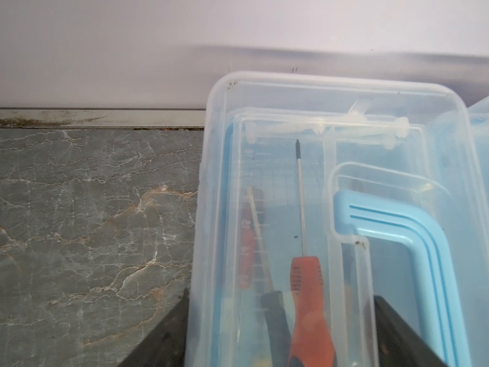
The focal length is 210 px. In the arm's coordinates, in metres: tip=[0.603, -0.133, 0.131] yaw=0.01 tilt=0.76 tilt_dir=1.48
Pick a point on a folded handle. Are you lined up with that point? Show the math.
Folded handle: pixel (397, 221)
Where the gripper would land if lowered straight down: (263, 282)
Gap right in the image ~ 0.058 m
Gap up in the image ~ 0.036 m
Image right, in the arm's axes = (cos(yaw), sin(yaw)) = (cos(0.01), sin(0.01)) = (1.000, 0.010)
Image up, in the arm's axes = (-sin(yaw), cos(yaw)) = (-0.010, 1.000)
Move = gap right * image right + gap up * image up = 0.058 * (1.000, 0.010) + 0.036 * (-0.010, 1.000) = (0.058, 0.037) m
Target = tip + move = (0.603, -0.133) + (0.058, 0.037) = (0.661, -0.096) m
Distance to move = sqrt(0.058**2 + 0.037**2) = 0.069 m
Lined up (within 0.02 m)? 0.069 >= 0.02, so no
